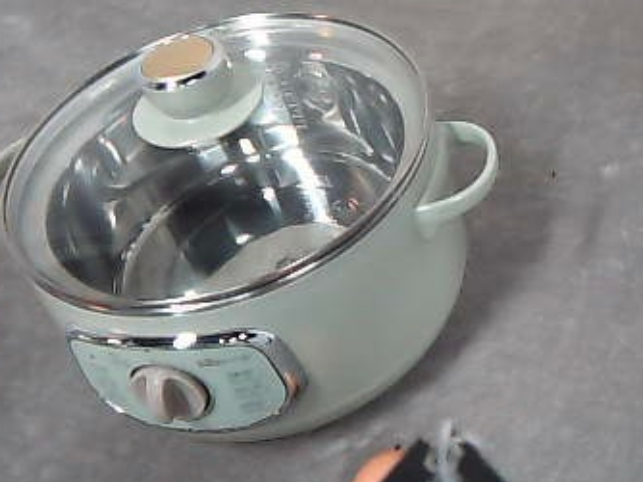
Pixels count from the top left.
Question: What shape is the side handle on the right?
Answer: It is a rounded loop that sticks out from the side.

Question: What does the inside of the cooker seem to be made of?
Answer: The inside looks like shiny, reflective metal.

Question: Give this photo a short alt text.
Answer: Pale green electric cooking pot with a clear lid on a grey surface

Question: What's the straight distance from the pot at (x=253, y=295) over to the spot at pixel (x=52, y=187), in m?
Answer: 0.173

